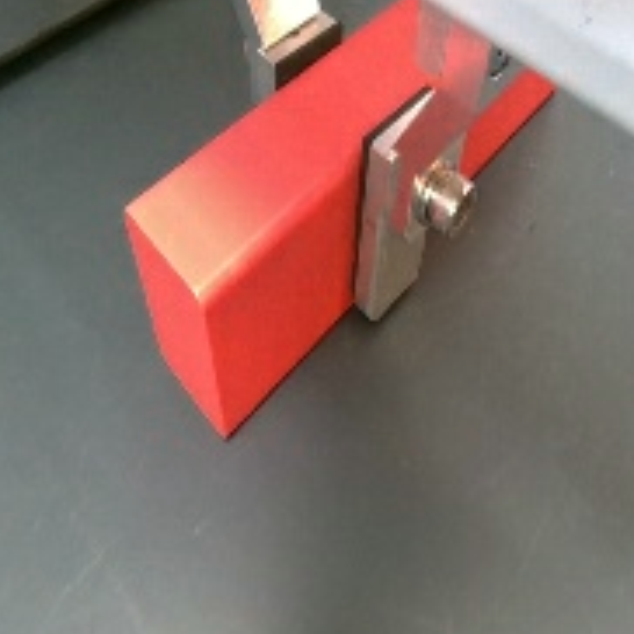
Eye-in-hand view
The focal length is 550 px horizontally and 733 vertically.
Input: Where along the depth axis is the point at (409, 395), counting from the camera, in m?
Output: 0.136
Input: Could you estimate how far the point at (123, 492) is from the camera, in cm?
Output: 12.1
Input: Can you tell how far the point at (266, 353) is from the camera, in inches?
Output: 5.2
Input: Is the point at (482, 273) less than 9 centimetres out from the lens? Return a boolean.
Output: False
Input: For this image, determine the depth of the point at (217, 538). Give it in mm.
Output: 117
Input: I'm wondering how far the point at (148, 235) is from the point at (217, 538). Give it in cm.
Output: 5.1
